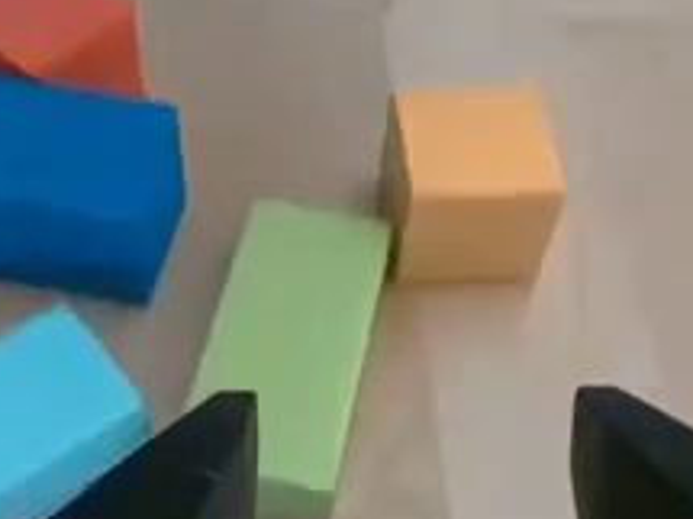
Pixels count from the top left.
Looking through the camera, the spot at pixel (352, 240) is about 8.2 inches away.
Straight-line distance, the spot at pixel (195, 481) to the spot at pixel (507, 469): 4.8 inches.
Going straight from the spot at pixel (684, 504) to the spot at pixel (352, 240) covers 5.2 inches.
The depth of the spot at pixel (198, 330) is 8.3 inches.
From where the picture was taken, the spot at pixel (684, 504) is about 3.1 inches away.
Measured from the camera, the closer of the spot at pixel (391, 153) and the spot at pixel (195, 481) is the spot at pixel (195, 481).
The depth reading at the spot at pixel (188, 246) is 8.8 inches.
